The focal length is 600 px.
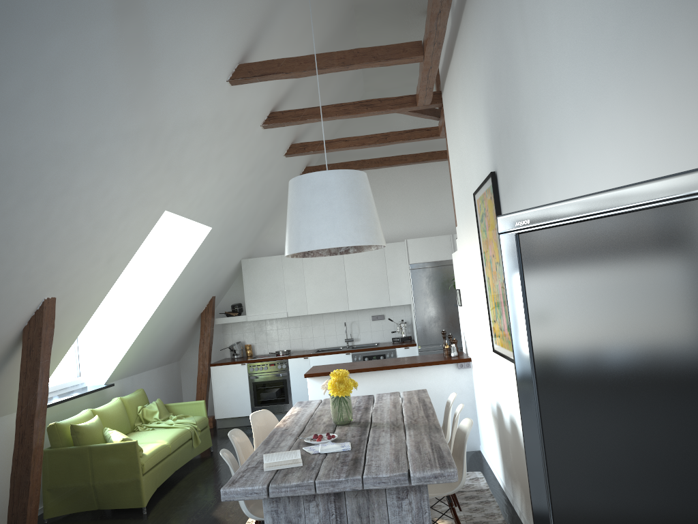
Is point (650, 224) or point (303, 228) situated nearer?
point (650, 224)

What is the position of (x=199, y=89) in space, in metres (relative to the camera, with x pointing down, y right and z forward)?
(-1.32, -1.15, 4.63)

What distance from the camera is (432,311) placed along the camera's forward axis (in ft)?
27.3

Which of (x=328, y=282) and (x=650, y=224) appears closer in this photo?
(x=650, y=224)

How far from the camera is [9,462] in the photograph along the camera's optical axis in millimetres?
5085

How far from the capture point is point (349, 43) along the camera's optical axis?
7.19 meters

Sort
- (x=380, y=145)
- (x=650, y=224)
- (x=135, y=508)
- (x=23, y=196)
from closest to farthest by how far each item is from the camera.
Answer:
(x=650, y=224)
(x=23, y=196)
(x=135, y=508)
(x=380, y=145)

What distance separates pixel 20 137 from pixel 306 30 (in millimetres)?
3286

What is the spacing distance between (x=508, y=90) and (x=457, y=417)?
217 centimetres

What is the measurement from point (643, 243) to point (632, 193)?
0.21 ft

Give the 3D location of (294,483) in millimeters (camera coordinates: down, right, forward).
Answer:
(1054, -261, 2880)

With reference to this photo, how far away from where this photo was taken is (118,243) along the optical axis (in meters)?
5.02

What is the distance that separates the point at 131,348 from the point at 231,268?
2.14 meters

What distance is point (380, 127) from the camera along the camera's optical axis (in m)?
9.29

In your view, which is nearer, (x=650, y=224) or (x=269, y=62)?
(x=650, y=224)

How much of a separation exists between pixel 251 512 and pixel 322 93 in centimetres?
528

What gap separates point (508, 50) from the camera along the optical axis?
308 cm

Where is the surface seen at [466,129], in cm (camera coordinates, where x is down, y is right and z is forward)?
(-103, 92, 472)

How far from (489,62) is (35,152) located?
8.71ft

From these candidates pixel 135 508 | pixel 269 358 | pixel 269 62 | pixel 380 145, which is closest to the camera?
pixel 269 62

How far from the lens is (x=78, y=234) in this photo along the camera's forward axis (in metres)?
4.35

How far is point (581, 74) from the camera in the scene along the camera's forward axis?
6.80 ft

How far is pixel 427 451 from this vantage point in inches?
125
